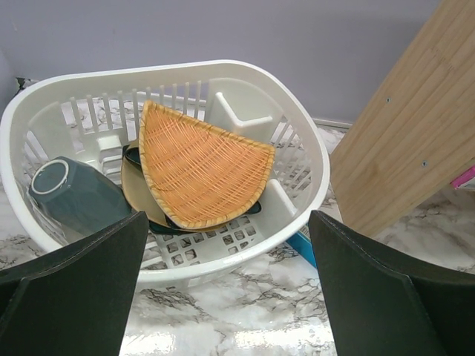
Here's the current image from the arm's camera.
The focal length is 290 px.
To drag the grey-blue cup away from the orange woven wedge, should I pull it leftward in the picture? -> yes
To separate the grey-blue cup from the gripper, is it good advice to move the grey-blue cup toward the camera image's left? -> yes
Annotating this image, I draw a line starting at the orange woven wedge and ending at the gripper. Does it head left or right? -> right
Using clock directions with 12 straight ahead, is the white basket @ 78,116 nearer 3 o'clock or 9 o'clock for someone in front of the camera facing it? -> 3 o'clock
